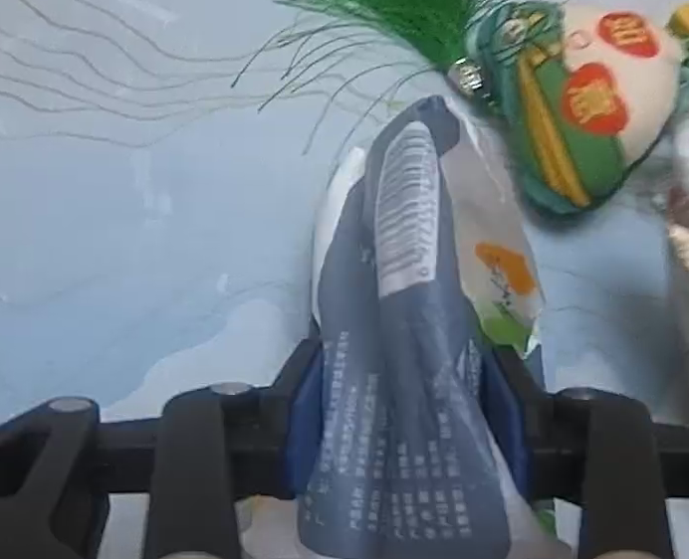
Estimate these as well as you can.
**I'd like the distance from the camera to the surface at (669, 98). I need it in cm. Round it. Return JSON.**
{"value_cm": 21}

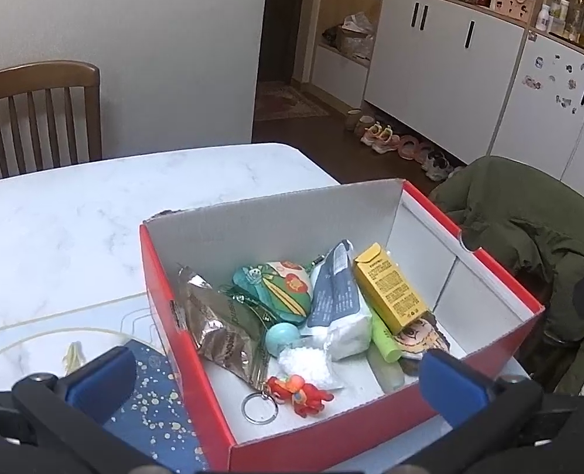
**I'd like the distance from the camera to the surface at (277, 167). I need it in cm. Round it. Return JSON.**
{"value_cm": 67}

